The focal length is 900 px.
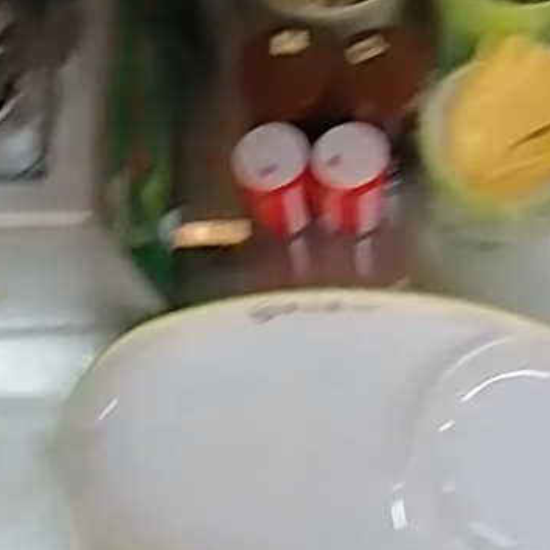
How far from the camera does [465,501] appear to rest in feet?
1.862

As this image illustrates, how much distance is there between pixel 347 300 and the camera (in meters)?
0.607

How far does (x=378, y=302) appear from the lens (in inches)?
23.76

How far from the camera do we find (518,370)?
577 millimetres

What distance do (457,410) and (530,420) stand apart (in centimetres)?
4.7

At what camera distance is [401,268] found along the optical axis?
752mm

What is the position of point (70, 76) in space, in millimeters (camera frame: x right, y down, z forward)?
(-102, -100, 454)

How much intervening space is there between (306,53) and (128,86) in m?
0.120

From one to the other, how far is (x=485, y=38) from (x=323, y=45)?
0.111 meters

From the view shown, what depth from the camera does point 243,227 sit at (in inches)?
23.65

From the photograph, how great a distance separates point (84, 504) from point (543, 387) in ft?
0.987

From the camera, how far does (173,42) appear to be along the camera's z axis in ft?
2.204

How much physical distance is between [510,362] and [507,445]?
51 millimetres

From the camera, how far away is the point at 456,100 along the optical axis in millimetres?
599

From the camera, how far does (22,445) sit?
26.30 inches

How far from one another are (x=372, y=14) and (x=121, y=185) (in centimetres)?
20.1

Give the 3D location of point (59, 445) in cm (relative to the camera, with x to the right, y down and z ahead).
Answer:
(-13.6, 10.7, 60.6)

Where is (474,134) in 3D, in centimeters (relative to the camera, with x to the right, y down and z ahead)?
(13.6, -9.5, 59.9)
